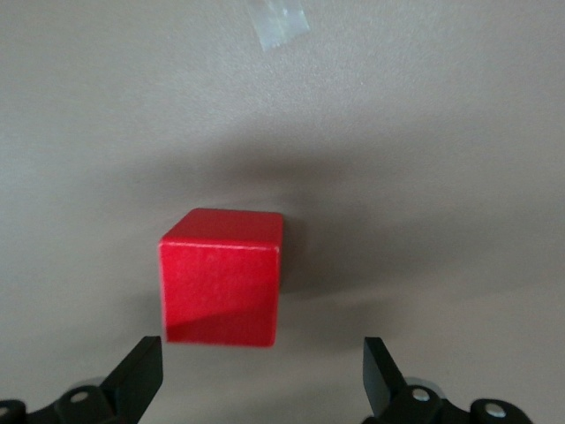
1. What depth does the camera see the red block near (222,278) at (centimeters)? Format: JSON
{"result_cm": 14.1}
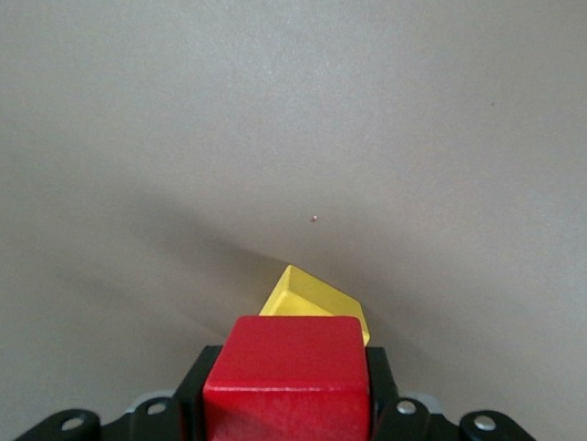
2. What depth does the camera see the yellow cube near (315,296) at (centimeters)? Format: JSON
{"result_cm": 22.6}
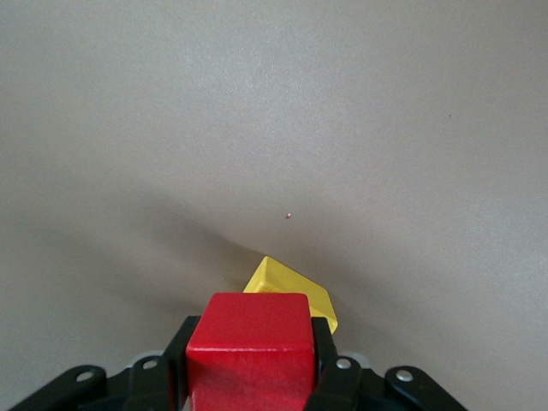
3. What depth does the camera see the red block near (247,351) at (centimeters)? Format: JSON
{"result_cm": 12.3}
